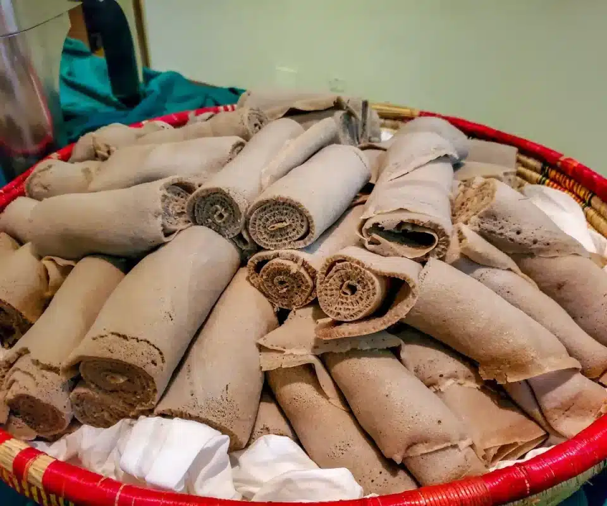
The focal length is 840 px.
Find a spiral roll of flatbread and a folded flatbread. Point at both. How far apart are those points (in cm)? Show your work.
Spiral roll of flatbread: at (155, 316), depth ≈ 57.3 cm
Folded flatbread: at (224, 365), depth ≈ 58.6 cm
Gap across the image ≈ 5.8 cm
Depth gap = 58.6 - 57.3 = 1.3 cm
Total distance = √(gap across the image² + depth gap²) = √(5.8² + 1.3²) = 5.9 cm
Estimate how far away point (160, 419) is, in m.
0.563
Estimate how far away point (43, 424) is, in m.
0.600
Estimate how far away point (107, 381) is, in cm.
57.6
